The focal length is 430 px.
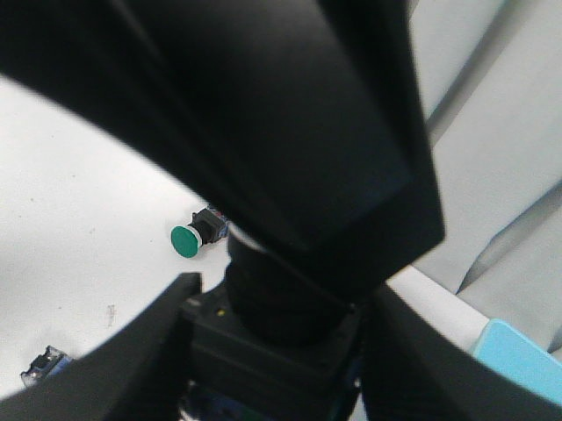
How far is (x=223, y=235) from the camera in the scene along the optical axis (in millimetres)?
529

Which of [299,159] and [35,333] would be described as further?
[35,333]

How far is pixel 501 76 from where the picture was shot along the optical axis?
389 mm

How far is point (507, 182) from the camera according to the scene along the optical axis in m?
0.43

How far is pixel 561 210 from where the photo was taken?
422 mm

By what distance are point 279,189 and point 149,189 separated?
1.715 ft

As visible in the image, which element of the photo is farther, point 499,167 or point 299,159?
point 499,167

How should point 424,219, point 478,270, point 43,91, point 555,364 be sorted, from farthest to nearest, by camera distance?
point 478,270
point 555,364
point 424,219
point 43,91

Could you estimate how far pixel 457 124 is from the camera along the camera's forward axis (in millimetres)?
433

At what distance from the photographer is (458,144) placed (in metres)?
0.44

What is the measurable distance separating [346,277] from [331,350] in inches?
0.76

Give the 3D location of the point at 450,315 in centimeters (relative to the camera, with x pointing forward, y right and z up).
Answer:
(53.7, 21.3, -14.2)

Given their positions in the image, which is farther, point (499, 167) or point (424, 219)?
point (499, 167)

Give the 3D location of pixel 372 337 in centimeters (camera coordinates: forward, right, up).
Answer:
(8.2, 1.8, -2.6)

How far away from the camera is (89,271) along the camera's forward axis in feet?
1.49

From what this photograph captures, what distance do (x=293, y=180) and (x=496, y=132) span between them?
40.7cm

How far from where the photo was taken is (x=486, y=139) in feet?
1.38

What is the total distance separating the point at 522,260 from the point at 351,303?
1.488 ft

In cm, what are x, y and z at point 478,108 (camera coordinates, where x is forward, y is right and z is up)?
(41.4, 19.0, 8.7)

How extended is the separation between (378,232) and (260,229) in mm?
22

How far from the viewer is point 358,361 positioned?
0.07 m

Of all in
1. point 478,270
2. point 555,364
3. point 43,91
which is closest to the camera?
point 43,91

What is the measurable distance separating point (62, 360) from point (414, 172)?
0.37 meters
